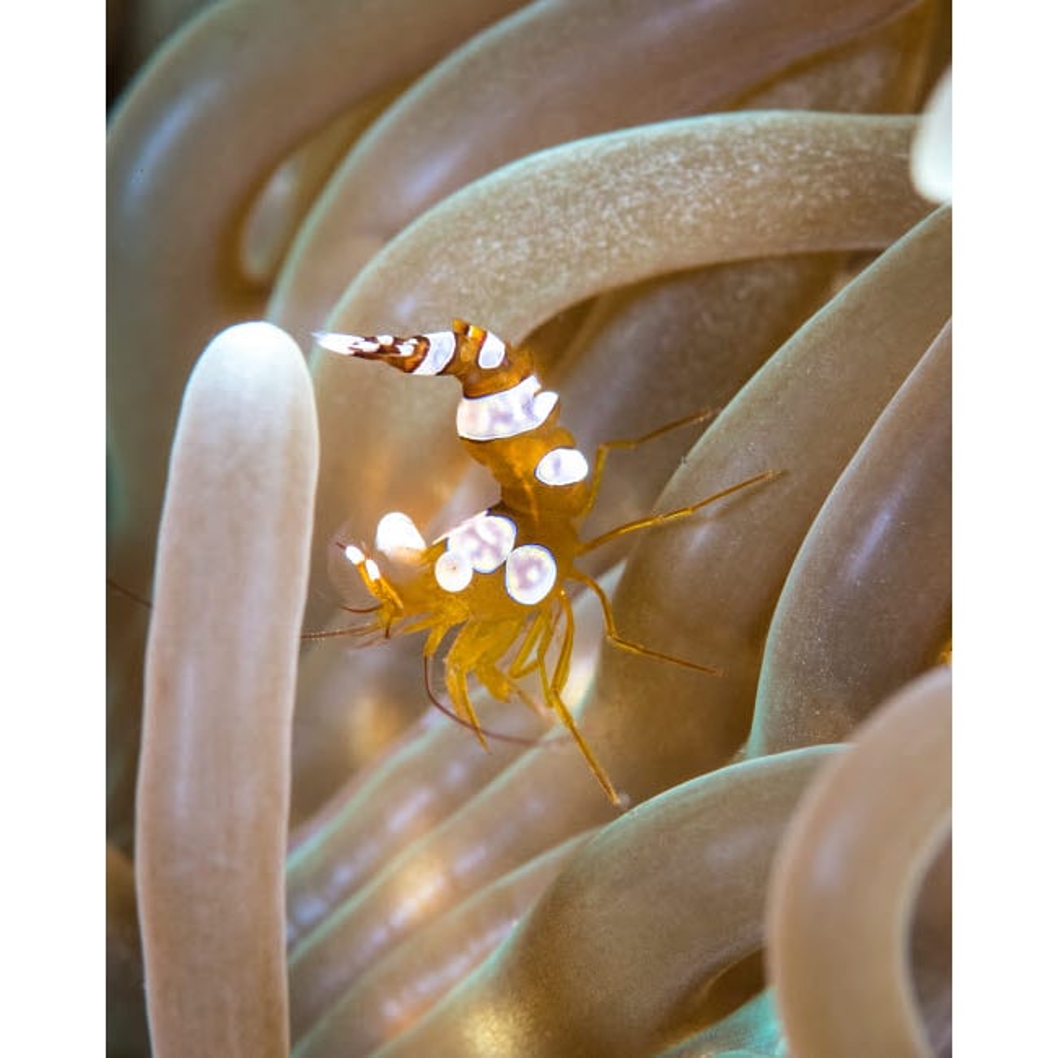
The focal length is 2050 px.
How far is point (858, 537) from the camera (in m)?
0.056
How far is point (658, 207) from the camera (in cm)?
6.0
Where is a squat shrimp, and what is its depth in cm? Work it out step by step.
Position in the image: (503, 537)
Opposite edges: (458, 319), (614, 804)
Size in pixels = sqrt((614 - 458)^2 + (804 - 319)^2) = 509 px
Real size: about 1.5 cm
Depth = focal length * real size / size in pixels = 2050 * 1.5 / 509 = 6.0 cm
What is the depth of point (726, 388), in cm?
6.0
